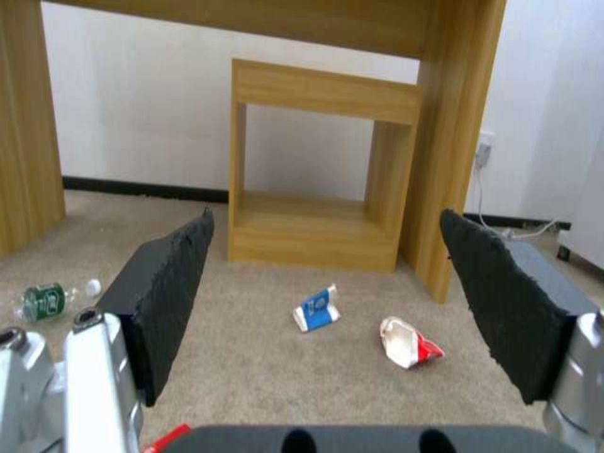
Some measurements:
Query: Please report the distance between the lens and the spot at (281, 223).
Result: 1.083m
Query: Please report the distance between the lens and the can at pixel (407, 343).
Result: 0.698m
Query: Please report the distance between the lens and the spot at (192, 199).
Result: 1.417m
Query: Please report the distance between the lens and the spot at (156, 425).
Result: 0.520m
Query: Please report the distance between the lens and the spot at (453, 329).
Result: 0.836m
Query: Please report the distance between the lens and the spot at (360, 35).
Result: 1.067m
